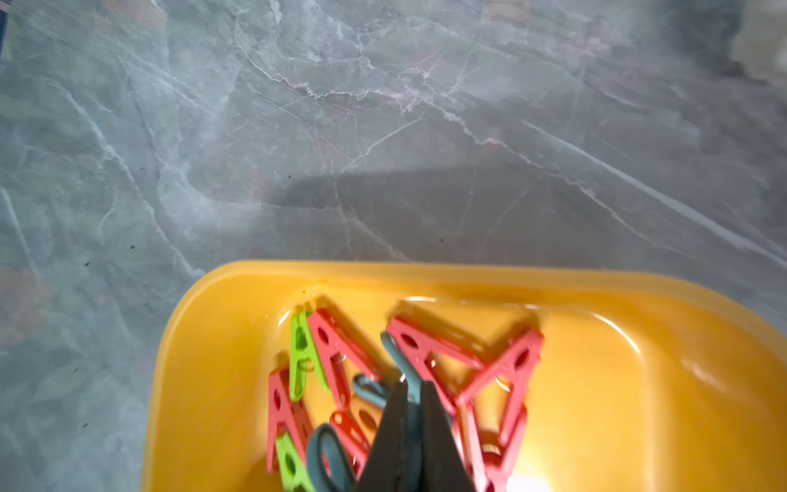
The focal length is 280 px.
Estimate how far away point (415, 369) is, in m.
0.15
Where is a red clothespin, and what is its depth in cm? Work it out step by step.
Position in the image: (288, 417)
Edges: (268, 419), (309, 420)
Size in pixels = √((309 − 268)² + (420 − 419)²) = 41 px
Real size ≈ 2.4 cm
Depth = focal length × real size ÷ size in pixels = 280 × 2.4 ÷ 41 = 16.4 cm
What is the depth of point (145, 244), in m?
0.23
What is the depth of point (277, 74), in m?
0.21
